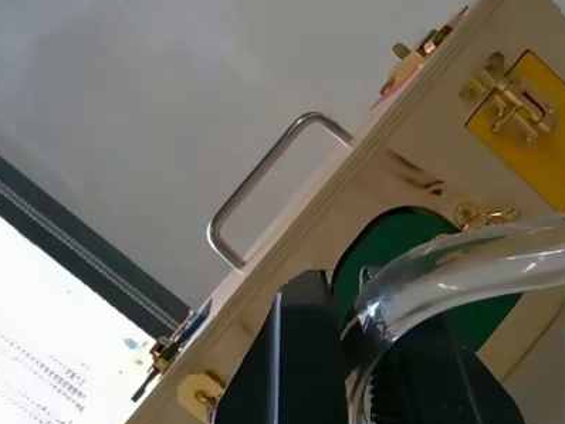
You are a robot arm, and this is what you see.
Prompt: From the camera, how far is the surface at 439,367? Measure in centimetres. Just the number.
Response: 6.8

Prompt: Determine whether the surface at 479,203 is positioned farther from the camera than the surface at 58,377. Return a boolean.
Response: false

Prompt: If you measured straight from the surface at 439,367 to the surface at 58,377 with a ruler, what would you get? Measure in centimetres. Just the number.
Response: 121.2

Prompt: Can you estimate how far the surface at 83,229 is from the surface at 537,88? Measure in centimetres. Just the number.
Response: 49.0

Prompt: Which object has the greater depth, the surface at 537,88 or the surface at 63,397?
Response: surface at 63,397

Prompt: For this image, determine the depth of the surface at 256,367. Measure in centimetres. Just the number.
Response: 7.0

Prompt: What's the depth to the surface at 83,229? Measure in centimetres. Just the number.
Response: 60.8

